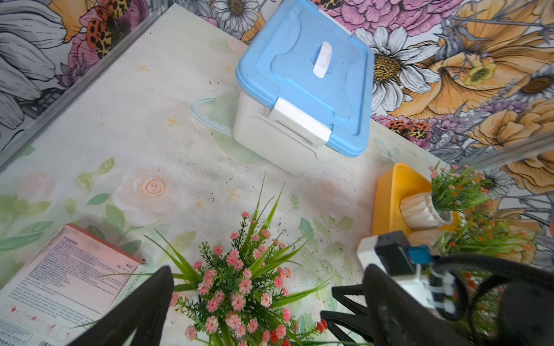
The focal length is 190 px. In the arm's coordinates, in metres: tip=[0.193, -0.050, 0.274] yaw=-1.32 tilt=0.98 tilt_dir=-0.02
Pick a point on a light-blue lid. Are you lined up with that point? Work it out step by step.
Light-blue lid: pixel (303, 86)
Going straight down, the gripper lands at: (230, 273)
Gap right in the image: about 0.093 m
Gap up in the image: about 0.252 m
Image right, in the arm's axes = (cos(yaw), sin(yaw)) = (cos(-1.32), sin(-1.32)) = (0.248, -0.969)
Image up, in the arm's axes = (-sin(yaw), cos(yaw)) = (0.969, 0.248)
Move = gap right * image right + gap up * image up = 0.093 * (0.248, -0.969) + 0.252 * (0.969, 0.248) = (0.267, -0.028) m
New position = tip + move = (0.193, -0.050) + (0.267, -0.028) = (0.460, -0.078) m
Distance to move = sqrt(0.267^2 + (-0.028)^2) = 0.268 m
Lined up (within 0.02 m)? 0.268 >= 0.02, so no
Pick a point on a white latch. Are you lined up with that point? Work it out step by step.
White latch: pixel (299, 120)
Going straight down, the gripper lands at: (230, 273)
Gap right in the image: about 0.083 m
Gap up in the image: about 0.185 m
Image right, in the arm's axes = (cos(yaw), sin(yaw)) = (cos(-1.32), sin(-1.32)) = (0.248, -0.969)
Image up, in the arm's axes = (-sin(yaw), cos(yaw)) = (0.969, 0.248)
Move = gap right * image right + gap up * image up = 0.083 * (0.248, -0.969) + 0.185 * (0.969, 0.248) = (0.200, -0.035) m
New position = tip + move = (0.193, -0.050) + (0.200, -0.035) = (0.393, -0.085) m
Distance to move = sqrt(0.200^2 + (-0.035)^2) = 0.203 m
Lined up (within 0.02 m)? 0.203 >= 0.02, so no
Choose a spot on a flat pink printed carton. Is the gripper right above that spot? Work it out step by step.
Flat pink printed carton: pixel (65, 278)
Going straight down, the gripper lands at: (230, 273)
Gap right in the image: about -0.168 m
Gap up in the image: about -0.006 m
Image right, in the arm's axes = (cos(yaw), sin(yaw)) = (cos(-1.32), sin(-1.32)) = (0.248, -0.969)
Image up, in the arm's axes = (-sin(yaw), cos(yaw)) = (0.969, 0.248)
Move = gap right * image right + gap up * image up = -0.168 * (0.248, -0.969) + (-0.006) * (0.969, 0.248) = (-0.047, 0.161) m
New position = tip + move = (0.193, -0.050) + (-0.047, 0.161) = (0.146, 0.111) m
Distance to move = sqrt((-0.047)^2 + 0.161^2) = 0.168 m
Lined up (within 0.02 m)? 0.168 >= 0.02, so no
